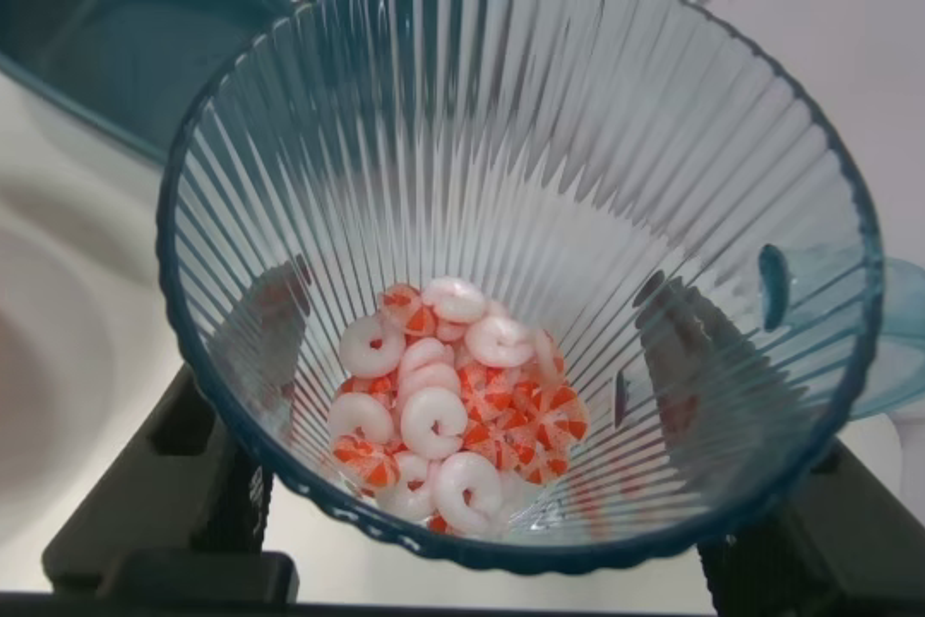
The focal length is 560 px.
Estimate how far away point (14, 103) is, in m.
0.275
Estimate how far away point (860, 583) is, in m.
0.065
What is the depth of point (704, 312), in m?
0.110
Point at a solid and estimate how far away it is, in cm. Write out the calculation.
Pixel: (453, 420)
Edge pixels: (403, 438), (463, 408)
Span in pixels = √((463 - 403)² + (438 - 408)²) = 67 px
True span ≈ 1.5 cm
Depth = focal length × true span / span in pixels = 560 × 1.5 / 67 = 12.5 cm
